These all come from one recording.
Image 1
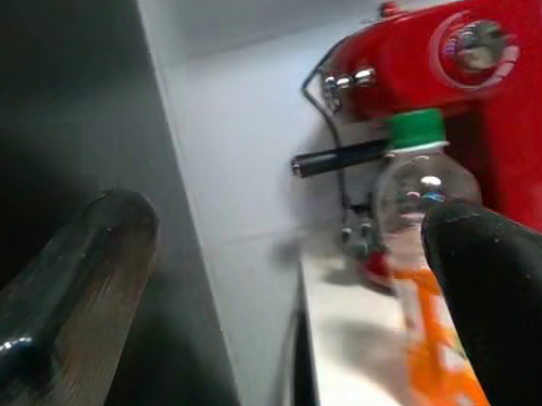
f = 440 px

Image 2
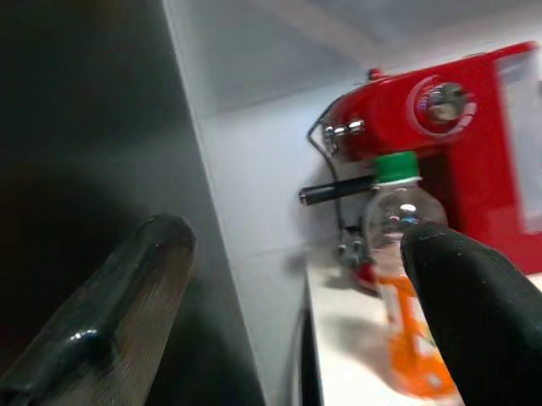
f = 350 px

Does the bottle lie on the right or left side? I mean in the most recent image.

right

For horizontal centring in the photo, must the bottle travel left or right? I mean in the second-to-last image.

left

